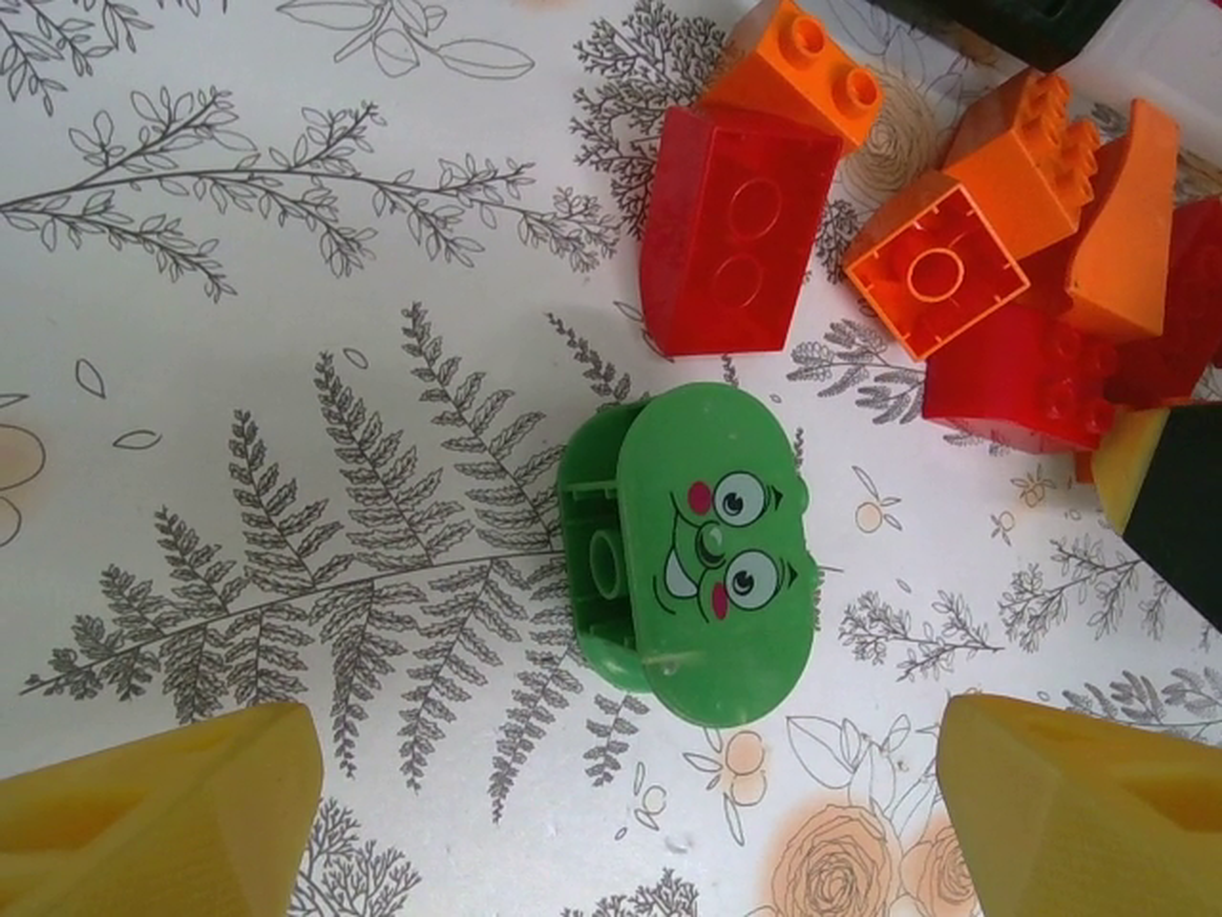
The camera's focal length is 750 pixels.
> For someone behind the camera facing the same way, is the orange brick located at x=1020, y=157 on their left-hand side?
no
> Does a rightward nudge carry the orange brick located at x=1020, y=157 away from the centre or toward the centre of the image?
away from the centre
> If rows were numbered upward starting from the bottom edge, which of the green face brick located at x=694, y=574 or the red lego located at x=745, y=176 would be in a higher-numbered row?
the red lego
